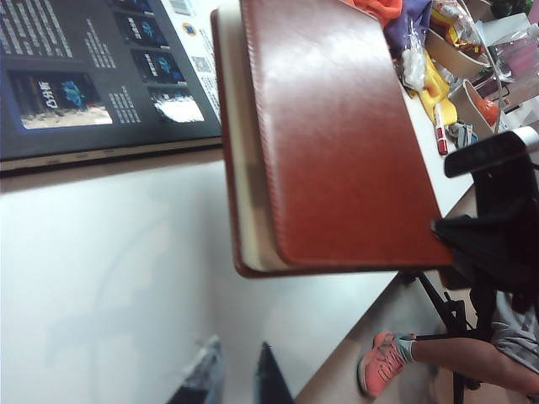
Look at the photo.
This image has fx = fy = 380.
Between saying the black book at (93, 75) is on the photo's right and saying it is on the photo's left, which is accurate, the first or the second? the second
If this image had been mistakenly mirrored left-to-right, on which side of the black book at (93, 75) would the black clamp appear, left or right? left
With the camera's rightward direction counted as positive, is the sideways correction the gripper needs to line up with the red book at (337, 126) positive or negative? positive
Placing cropped thumbnails of the red book at (337, 126) and the black clamp side by side in their original left-to-right order, which would be at the right end, the black clamp or the red book at (337, 126)? the black clamp
Cropping slivers off the image's lower edge, which object is lost sooner, the black clamp or the red book at (337, 126)? the black clamp
If the robot collected items in top-down order as shown in the photo, which of the black clamp or the red book at (337, 126) would be collected earlier? the red book
